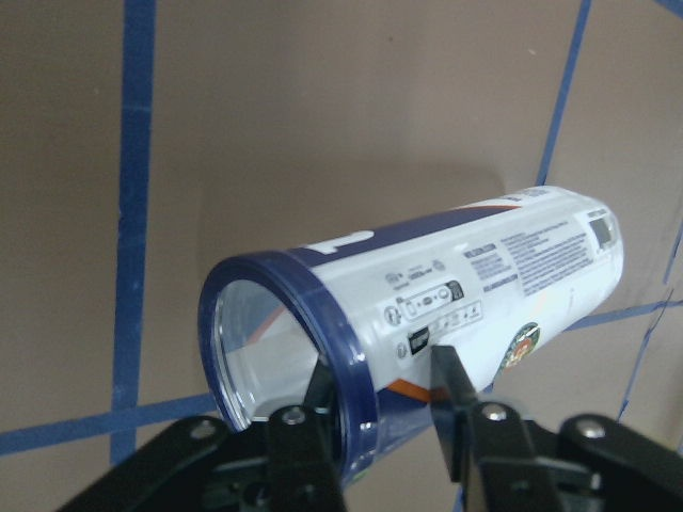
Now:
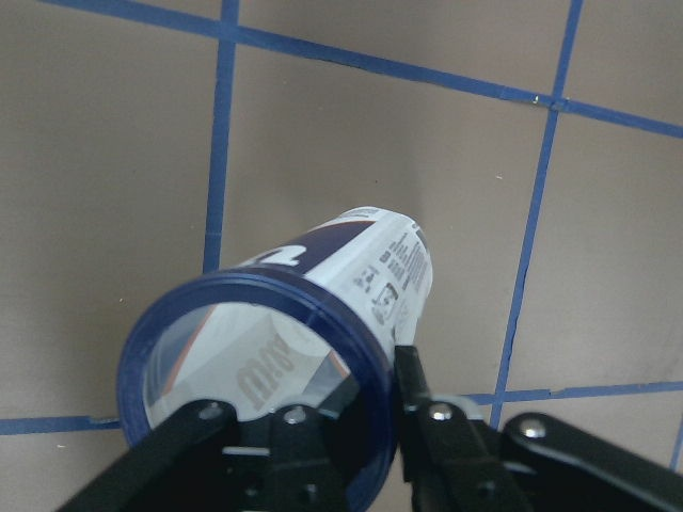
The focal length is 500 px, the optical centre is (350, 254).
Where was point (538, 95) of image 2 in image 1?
out of view
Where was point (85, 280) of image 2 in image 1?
out of view
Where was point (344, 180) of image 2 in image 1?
[347, 32]
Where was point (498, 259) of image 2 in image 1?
[518, 167]
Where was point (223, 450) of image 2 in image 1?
on the gripper
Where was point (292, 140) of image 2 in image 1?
out of view
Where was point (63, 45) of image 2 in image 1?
out of view
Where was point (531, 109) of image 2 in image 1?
out of view
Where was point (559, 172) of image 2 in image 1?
[589, 54]
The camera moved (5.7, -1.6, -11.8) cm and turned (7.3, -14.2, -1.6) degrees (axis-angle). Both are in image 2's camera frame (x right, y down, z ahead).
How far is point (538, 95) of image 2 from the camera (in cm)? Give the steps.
In image 1: out of view, so can't triangulate
Depth ≈ 36.8 cm
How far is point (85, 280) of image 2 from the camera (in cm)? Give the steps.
In image 1: out of view, so can't triangulate
Depth ≈ 28.5 cm
